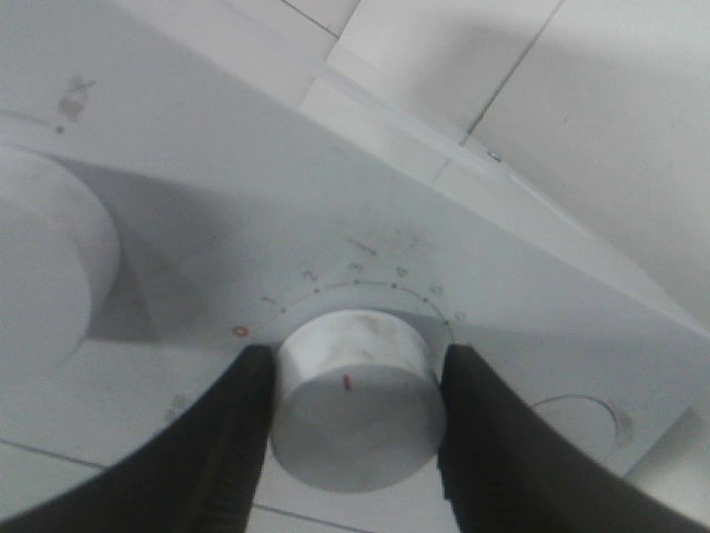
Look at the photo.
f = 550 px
Between the point at (401,461) and the point at (59,371), how far is it (cm)? Just the number.

7.3

What's the distance to the point at (77,434) from the camera position (cm)? Just the number.

12.4

I'm wondering how far the point at (3,284) is from the point at (264,77). Give it in cm. Just the number.

5.7

Compute the depth of the point at (264,77) in camera coordinates. Give it in cm. Just the number.

10.6

Tell me the distance from the camera to the point at (114,375). Give it in cm. Just the number.

11.8

So how far away from us is the point at (3,284) in this picture (cm)? Just the number.

8.9

camera to the point at (548,27) distance pls
Give it in cm. Just the number.

33.7

What's the z-distance of the point at (59,371) from the camera (cm)? Just the number.

11.6

